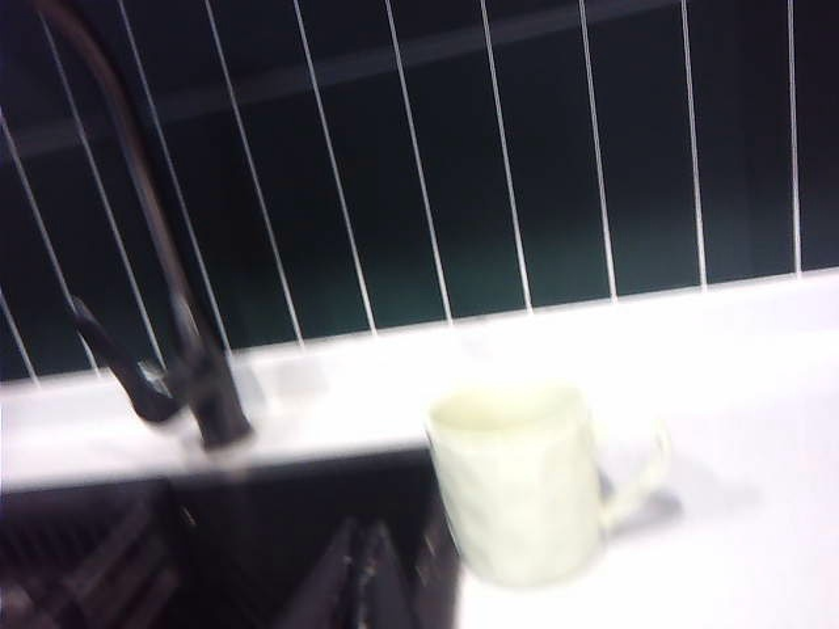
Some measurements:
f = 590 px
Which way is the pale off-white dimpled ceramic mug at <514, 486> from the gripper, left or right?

I'd say right.

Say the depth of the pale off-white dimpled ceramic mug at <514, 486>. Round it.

That's 0.29 meters.

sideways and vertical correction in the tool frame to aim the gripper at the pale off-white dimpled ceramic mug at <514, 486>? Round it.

You'd move 0.05 meters to the right and 0.14 meters down.

